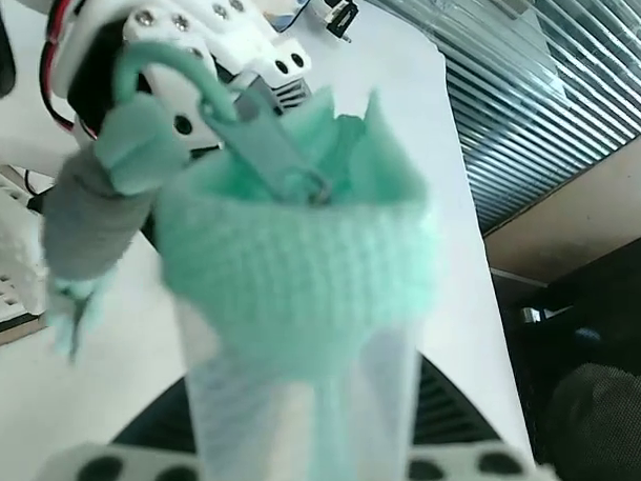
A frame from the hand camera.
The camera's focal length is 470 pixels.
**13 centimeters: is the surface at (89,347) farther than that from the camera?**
yep

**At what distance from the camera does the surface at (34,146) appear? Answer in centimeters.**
33.7

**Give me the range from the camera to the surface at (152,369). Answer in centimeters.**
33.5

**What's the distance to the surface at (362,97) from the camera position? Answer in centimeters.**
57.3

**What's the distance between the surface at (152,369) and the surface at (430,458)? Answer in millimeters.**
293

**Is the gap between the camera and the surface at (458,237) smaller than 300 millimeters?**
nope

